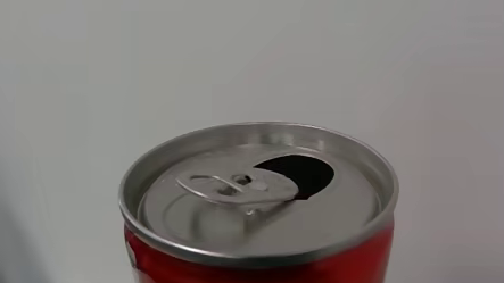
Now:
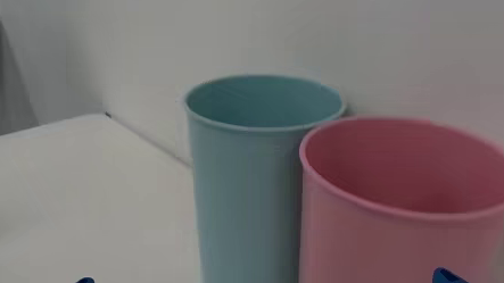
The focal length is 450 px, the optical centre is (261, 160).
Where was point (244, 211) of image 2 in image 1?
out of view
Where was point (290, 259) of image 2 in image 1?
out of view
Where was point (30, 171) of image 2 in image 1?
out of view
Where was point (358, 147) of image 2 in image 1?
out of view
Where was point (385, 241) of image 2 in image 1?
out of view
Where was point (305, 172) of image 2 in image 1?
out of view
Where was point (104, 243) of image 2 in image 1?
out of view
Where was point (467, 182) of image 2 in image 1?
out of view
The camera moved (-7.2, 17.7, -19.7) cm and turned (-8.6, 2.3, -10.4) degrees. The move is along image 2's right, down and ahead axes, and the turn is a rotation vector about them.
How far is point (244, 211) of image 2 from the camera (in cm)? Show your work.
Same point in image 1: out of view, so can't triangulate
Depth ≈ 42.9 cm
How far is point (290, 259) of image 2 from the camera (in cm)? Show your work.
Same point in image 1: out of view, so can't triangulate
Depth ≈ 46.4 cm
